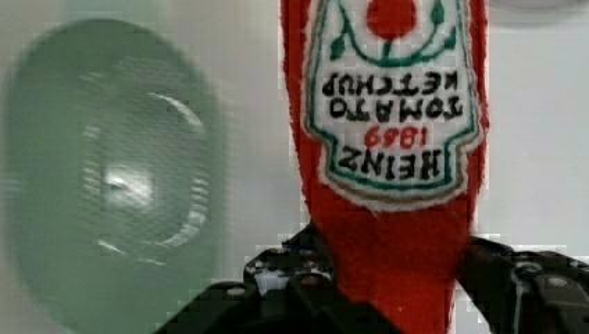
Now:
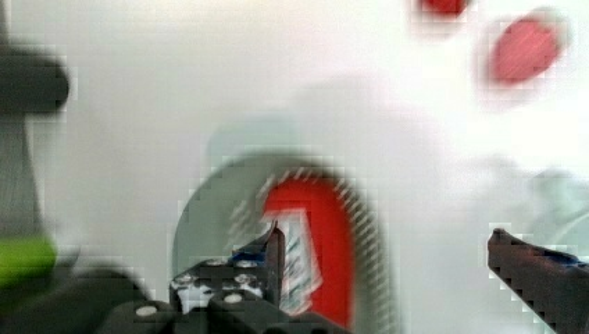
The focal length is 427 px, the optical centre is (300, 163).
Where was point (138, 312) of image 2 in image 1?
on the gripper
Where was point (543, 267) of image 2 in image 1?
on the gripper
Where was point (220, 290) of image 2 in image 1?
on the gripper
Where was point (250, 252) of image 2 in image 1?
on the gripper
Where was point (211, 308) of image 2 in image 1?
on the gripper
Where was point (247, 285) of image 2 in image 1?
on the gripper
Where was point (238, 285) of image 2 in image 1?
on the gripper
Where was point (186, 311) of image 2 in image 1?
on the gripper
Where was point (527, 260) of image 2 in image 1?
on the gripper
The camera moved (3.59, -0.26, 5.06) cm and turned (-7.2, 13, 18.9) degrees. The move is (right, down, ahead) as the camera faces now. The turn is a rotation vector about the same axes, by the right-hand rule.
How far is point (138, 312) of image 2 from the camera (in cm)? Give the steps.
Match in image 1: it moves with the camera, so can't triangulate
Estimated depth ≈ 9.3 cm
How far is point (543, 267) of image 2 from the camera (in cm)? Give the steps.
Match in image 1: it moves with the camera, so can't triangulate
Estimated depth ≈ 13.3 cm
